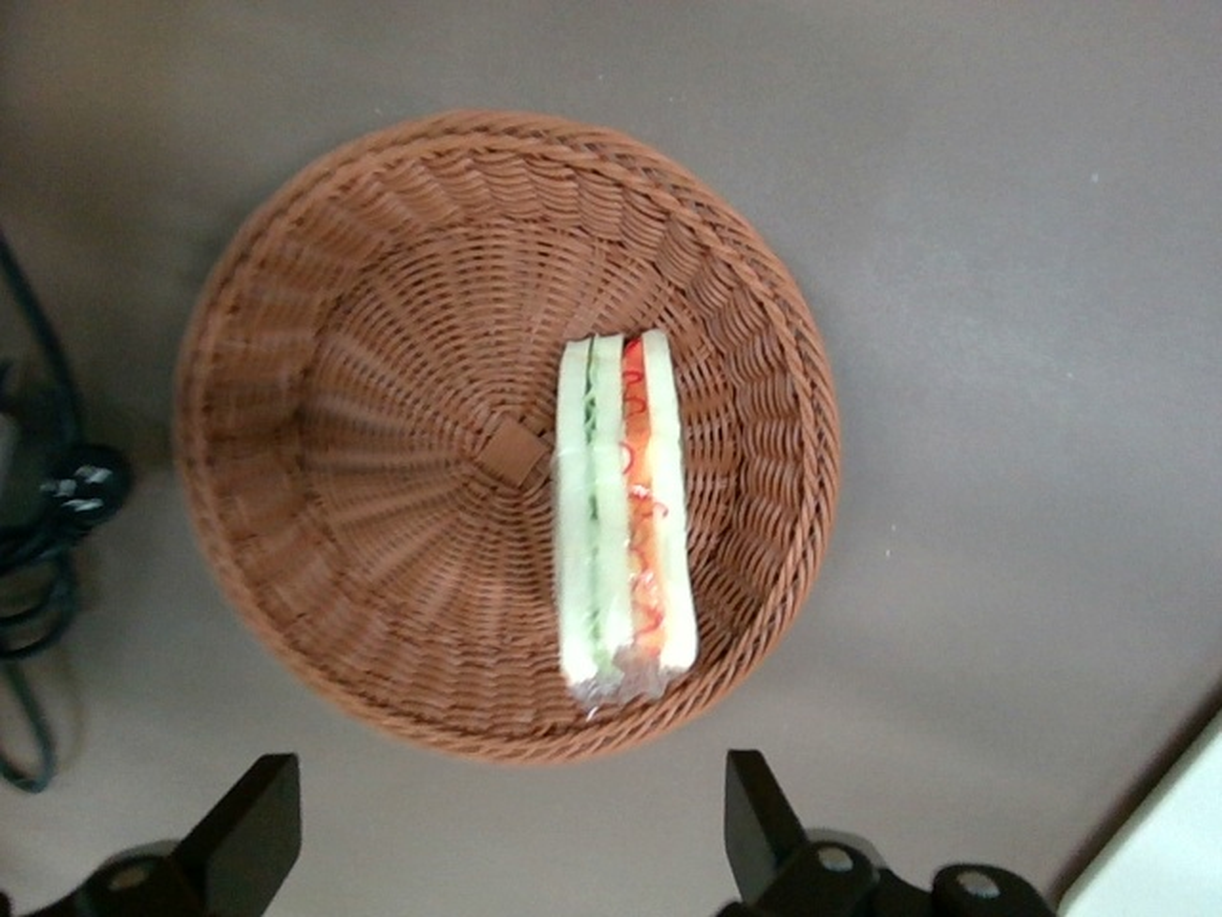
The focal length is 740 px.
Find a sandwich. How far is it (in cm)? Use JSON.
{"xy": [623, 514], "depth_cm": 28.1}
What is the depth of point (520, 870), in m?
0.439
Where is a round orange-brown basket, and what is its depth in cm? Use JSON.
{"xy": [344, 478], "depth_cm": 36.4}
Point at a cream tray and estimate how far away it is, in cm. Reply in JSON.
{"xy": [1167, 862], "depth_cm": 41.1}
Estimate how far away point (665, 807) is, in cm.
42.3
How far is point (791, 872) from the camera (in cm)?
10.5
